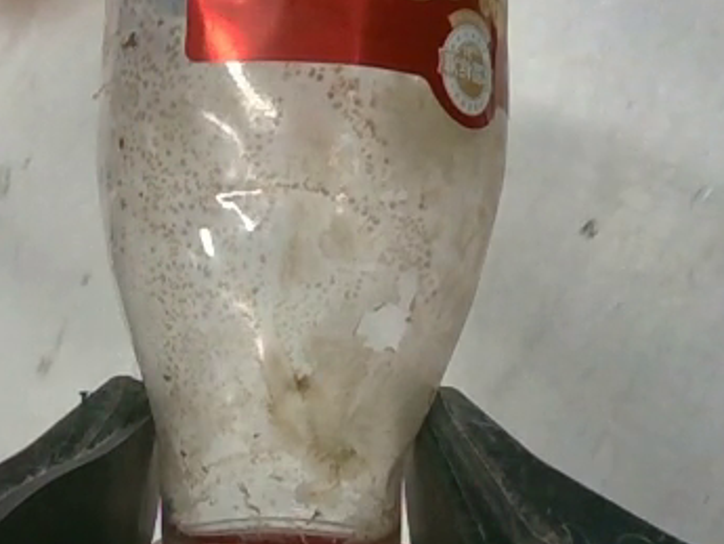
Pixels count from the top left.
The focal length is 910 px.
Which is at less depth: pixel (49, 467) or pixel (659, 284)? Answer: Pixel (49, 467)
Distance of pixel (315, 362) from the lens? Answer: 4.5 inches
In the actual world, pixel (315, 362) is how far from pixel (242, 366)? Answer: 0.4 inches
